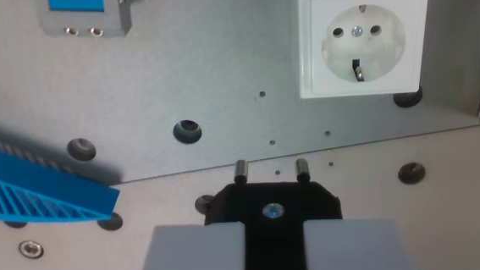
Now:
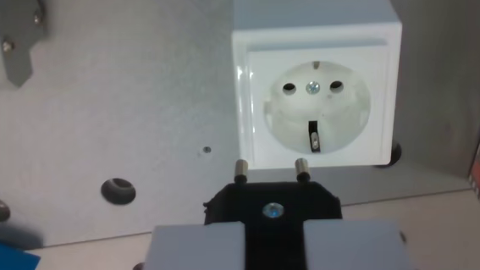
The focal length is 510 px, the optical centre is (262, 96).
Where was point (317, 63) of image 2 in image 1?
[364, 7]
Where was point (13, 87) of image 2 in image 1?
[122, 35]
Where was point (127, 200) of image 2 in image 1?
[194, 139]
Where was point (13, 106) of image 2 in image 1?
[106, 58]
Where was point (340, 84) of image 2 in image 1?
[379, 28]
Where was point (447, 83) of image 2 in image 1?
[461, 33]
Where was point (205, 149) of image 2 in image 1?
[260, 94]
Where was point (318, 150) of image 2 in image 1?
[362, 80]
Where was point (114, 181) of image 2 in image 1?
[184, 123]
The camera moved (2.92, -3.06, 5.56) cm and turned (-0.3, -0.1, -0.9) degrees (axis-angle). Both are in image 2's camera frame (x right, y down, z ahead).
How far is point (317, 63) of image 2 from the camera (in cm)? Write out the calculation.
Same point in image 1: (364, 7)
Lens distortion: small
Corrected for the turn = (364, 7) rotated by (0.3, 0.1, 0.9) degrees = (366, 6)
Shift in y = 6 − 63 = -57 px
Pixels from centre = 6 − 96 = -90 px
Depth = (focal length × move down − pixels from centre × move ahead) ÷ shift = (510 × (-3.06) − (-90) × 5.56) ÷ (-57) = (-1560.6 − (-500.4)) ÷ (-57) = -1060.2 ÷ (-57) = 18.6 cm
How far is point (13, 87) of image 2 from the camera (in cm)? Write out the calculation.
Same point in image 1: (122, 35)
Lens distortion: small
Corrected for the turn = (122, 35) rotated by (0.3, 0.1, 0.9) degrees = (124, 30)
Shift in x = 124 − 13 = 111 px
Pixels from centre = 124 − 262 = -138 px
Depth = (focal length × move right − pixels from centre × move ahead) ÷ shift = (510 × 2.92 − (-138) × 5.56) ÷ 111 = (1489.2 − (-767.28)) ÷ 111 = 2256.48 ÷ 111 = 20.3 cm
